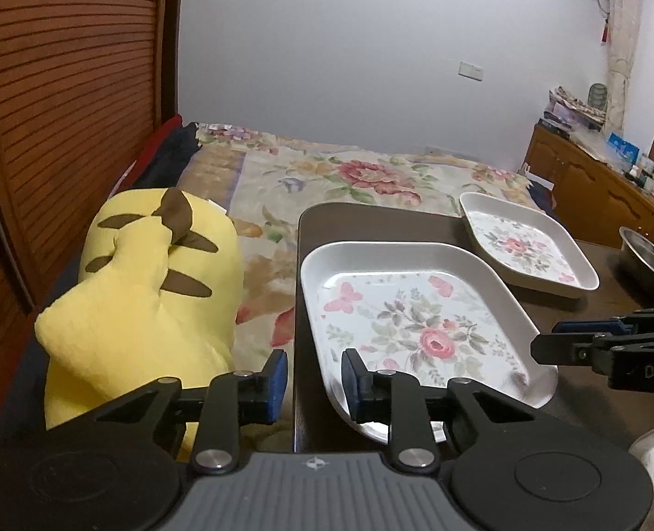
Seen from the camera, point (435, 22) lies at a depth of 156 cm.
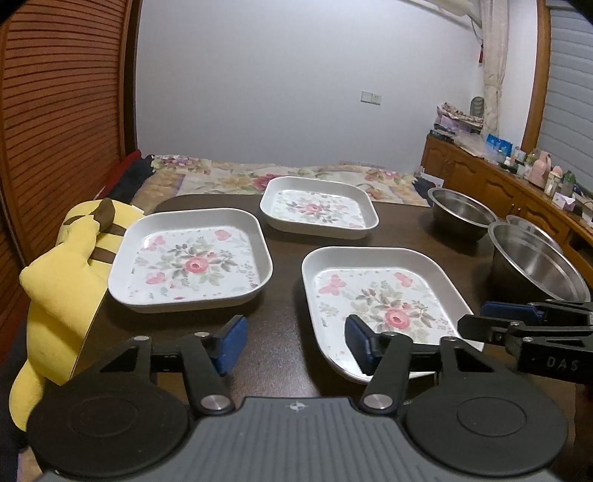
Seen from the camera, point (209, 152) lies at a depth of 200 cm.
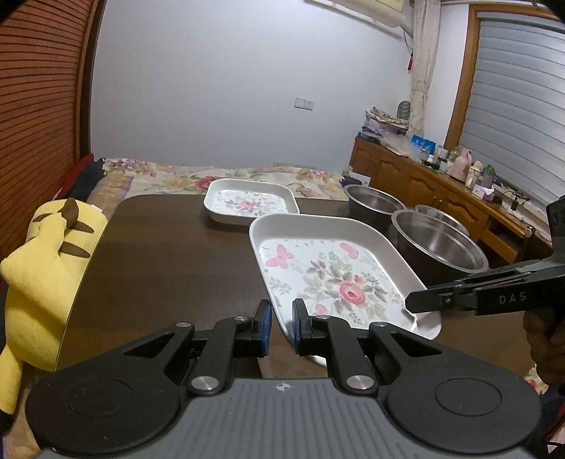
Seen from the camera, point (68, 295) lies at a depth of 30 cm.
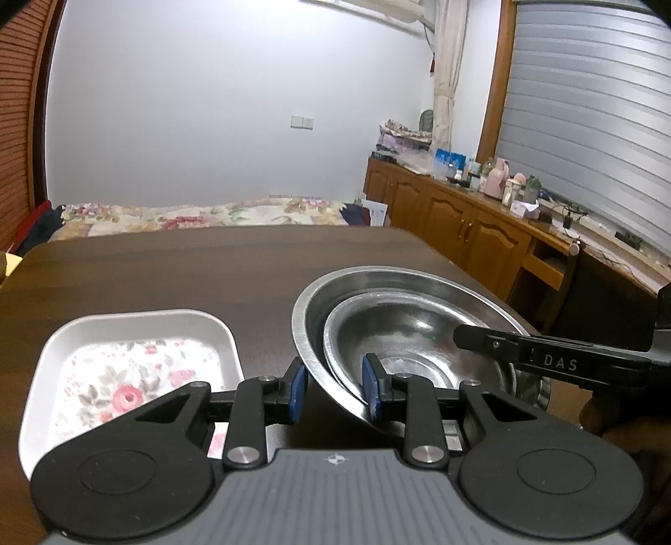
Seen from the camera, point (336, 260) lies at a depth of 42 cm.
